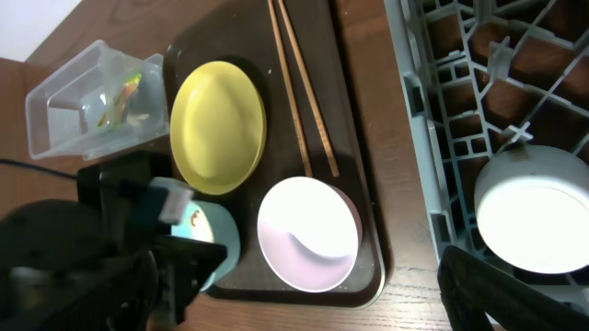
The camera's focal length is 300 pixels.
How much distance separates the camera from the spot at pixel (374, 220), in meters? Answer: 0.311 meters
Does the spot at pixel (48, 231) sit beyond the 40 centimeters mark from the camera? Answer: no
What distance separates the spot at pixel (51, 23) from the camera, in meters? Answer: 0.726 meters
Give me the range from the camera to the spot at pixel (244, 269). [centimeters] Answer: 41.8 centimeters
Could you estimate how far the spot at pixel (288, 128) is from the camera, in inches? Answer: 14.5 inches
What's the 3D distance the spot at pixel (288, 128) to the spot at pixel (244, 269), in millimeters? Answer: 208 millimeters
